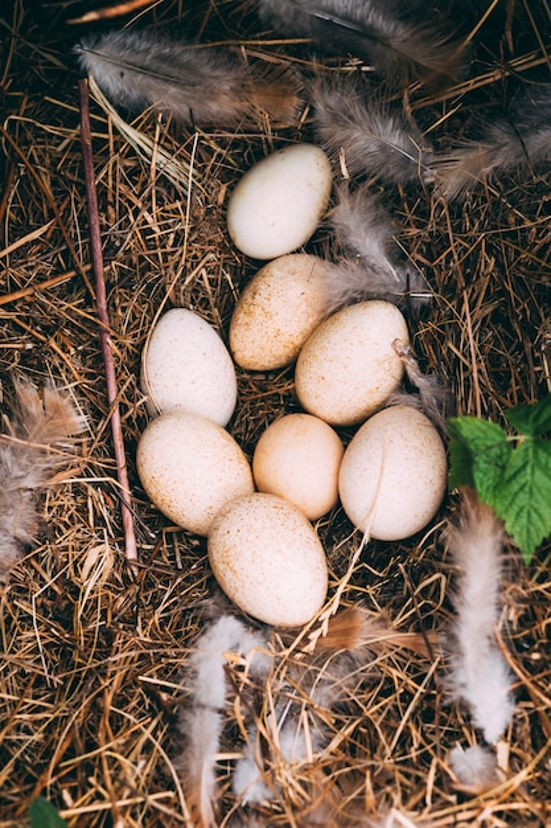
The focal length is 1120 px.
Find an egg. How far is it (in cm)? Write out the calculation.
Location: (394, 474)
Opposite edges: (381, 540), (408, 405)
Size in the image = √((408 − 381)² + (540 − 405)²) = 138 px
True size ≈ 6.2 cm
Depth = focal length × true size / size in the image = 1120 × 6.2 / 138 = 50.3 cm
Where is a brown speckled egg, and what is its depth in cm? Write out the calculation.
Location: (268, 560)
Opposite edges: (231, 503), (308, 621)
Size in the image = √((308 − 231)² + (621 − 503)²) = 141 px
True size ≈ 6.2 cm
Depth = focal length × true size / size in the image = 1120 × 6.2 / 141 = 49.2 cm
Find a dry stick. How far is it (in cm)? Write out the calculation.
Location: (103, 330)
Opposite edges: (79, 83), (131, 560)
Size in the image = √((131 − 79)² + (560 − 83)²) = 480 px
True size ≈ 22.3 cm
Depth = focal length × true size / size in the image = 1120 × 22.3 / 480 = 52.0 cm
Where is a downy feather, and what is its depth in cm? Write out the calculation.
Location: (478, 619)
Opposite edges: (468, 492), (486, 741)
Size in the image = √((486 − 468)² + (741 − 492)²) = 250 px
True size ≈ 10.3 cm
Depth = focal length × true size / size in the image = 1120 × 10.3 / 250 = 46.1 cm
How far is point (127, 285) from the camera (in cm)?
55.3
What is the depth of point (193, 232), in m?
0.56
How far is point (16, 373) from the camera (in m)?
0.53
